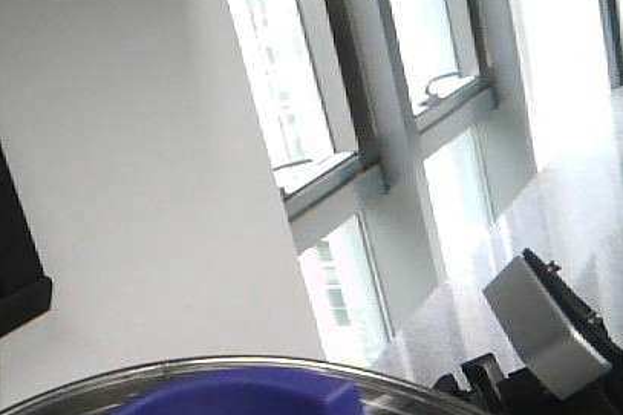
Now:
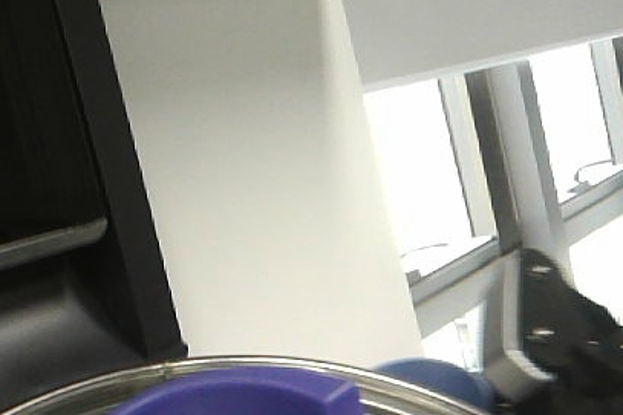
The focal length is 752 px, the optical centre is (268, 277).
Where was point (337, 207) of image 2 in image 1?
[206, 117]
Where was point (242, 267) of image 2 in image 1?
[107, 186]
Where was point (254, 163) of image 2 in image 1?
[112, 66]
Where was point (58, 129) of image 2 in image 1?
out of view
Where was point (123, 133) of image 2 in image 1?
out of view
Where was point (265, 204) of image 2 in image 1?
[128, 114]
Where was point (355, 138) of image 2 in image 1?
[222, 40]
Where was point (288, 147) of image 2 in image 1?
[149, 49]
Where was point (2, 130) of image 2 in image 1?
out of view
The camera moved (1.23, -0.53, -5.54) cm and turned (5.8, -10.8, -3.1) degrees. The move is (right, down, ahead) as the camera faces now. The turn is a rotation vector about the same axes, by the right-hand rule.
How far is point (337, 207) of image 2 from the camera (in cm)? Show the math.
Match in image 1: (206, 117)
Lens distortion: small
Without the rotation = (206, 117) rotated by (-5.8, 10.8, 3.1) degrees = (355, 196)
Parallax in x = 355 - 337 = 18 px
Pixels from centre = 355 - 268 = 87 px
Depth = (focal length × move right - pixels from centre × move ahead) / parallax = (752 × 1.23 - 87 × (-5.54)) / 18 = (924.96 - (-481.98)) / 18 = 1406.94 / 18 = 78.2 cm
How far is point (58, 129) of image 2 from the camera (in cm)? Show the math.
Match in image 1: out of view, so can't triangulate
Depth ≈ 52.1 cm
